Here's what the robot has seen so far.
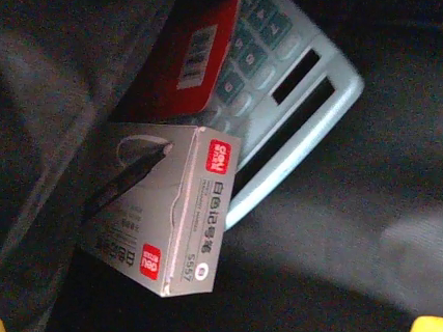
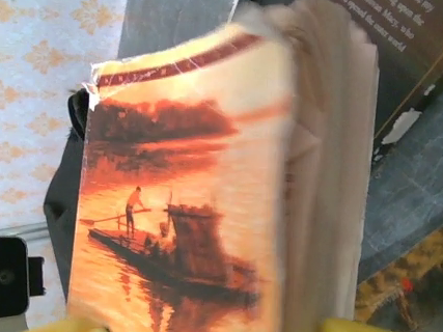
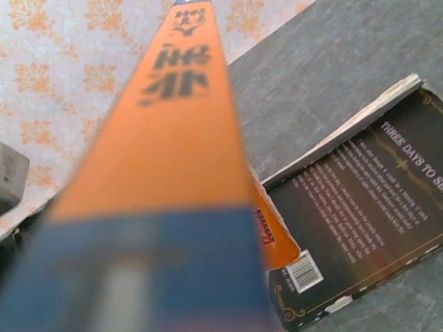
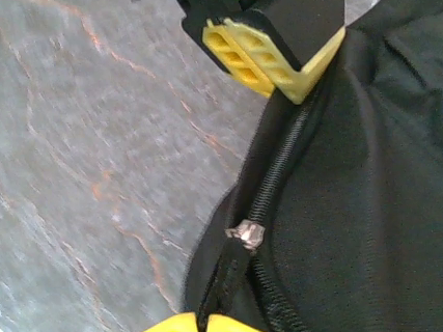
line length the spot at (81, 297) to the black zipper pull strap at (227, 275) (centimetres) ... 15.8
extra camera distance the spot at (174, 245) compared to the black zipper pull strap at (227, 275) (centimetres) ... 14.8
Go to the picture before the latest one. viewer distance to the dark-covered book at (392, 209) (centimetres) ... 32.0
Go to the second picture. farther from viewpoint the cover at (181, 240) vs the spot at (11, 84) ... spot at (11, 84)
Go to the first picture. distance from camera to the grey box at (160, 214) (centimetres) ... 18.1
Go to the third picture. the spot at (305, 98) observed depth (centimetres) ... 46.6
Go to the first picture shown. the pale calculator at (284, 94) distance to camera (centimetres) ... 17.8
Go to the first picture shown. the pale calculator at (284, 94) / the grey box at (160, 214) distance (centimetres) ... 7.6
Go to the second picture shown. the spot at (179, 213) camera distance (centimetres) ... 11.6
